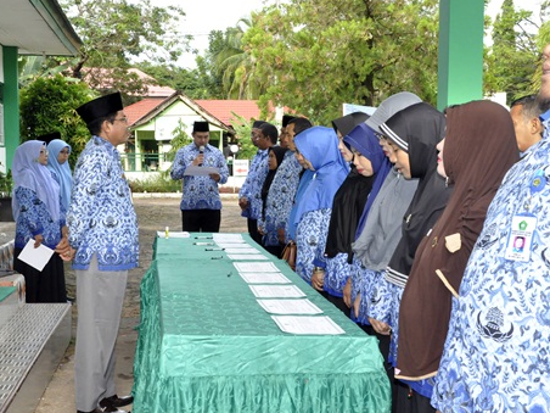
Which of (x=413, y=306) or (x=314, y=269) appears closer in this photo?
(x=413, y=306)

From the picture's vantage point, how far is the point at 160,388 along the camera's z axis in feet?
7.40

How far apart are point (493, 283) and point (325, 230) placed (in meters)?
2.74

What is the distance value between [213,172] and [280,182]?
1639 mm

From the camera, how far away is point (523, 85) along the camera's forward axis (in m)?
24.8

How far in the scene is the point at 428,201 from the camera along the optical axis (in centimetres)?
270

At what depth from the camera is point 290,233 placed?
5274 millimetres

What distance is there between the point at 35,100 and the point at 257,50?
17.4 ft

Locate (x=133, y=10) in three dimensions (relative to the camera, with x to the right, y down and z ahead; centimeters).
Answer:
(-576, -797, 2849)

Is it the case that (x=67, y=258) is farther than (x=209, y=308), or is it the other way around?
(x=67, y=258)

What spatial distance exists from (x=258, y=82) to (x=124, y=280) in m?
13.2

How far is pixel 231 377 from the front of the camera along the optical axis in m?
2.30

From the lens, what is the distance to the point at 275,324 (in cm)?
252

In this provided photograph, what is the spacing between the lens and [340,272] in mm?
3886

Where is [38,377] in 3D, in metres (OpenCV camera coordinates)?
(-1.30, 0.94, 3.87)

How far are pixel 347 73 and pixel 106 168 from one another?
1133cm

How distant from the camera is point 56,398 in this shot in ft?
13.7

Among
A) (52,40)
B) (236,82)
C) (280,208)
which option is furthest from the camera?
(236,82)

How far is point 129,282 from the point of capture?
8384 millimetres

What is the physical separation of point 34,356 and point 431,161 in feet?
7.92

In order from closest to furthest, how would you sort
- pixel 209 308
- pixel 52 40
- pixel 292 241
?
pixel 209 308 < pixel 292 241 < pixel 52 40

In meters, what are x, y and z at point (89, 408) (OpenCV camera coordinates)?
(-1.00, 1.09, 3.80)

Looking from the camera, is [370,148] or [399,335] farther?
[370,148]
